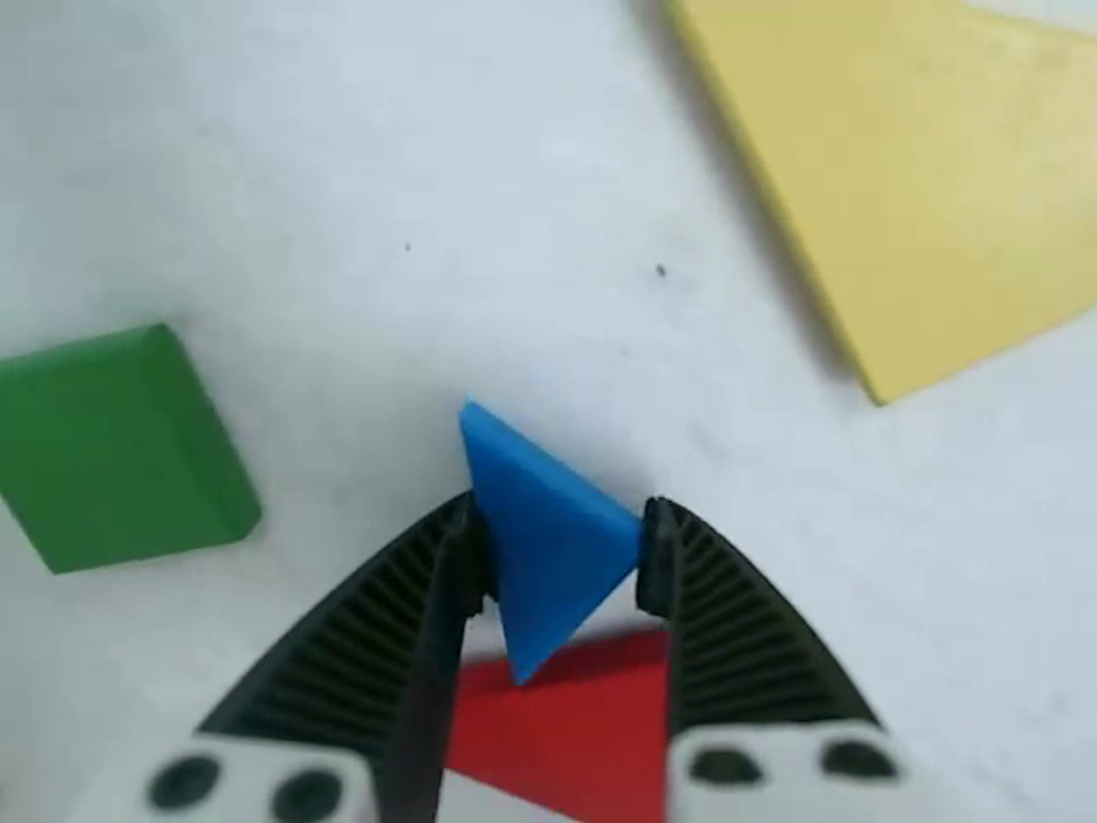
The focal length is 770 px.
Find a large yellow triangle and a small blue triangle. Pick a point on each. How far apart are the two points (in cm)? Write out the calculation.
Large yellow triangle: at (909, 172), depth ≈ 9.5 cm
Small blue triangle: at (549, 534), depth ≈ 11.6 cm
Gap in the image plane ≈ 6.5 cm
Depth gap = 11.6 − 9.5 = 2.1 cm
Straight-line distance = √(gap in the image plane² + depth gap²) = √(6.5² + 2.1²) = 6.8 cm
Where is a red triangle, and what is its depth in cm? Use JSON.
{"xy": [566, 729], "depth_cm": 13.7}
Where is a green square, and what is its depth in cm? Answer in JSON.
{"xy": [120, 450], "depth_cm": 11.4}
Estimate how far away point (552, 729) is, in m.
0.14
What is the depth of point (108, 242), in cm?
10.9
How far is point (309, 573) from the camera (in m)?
0.13
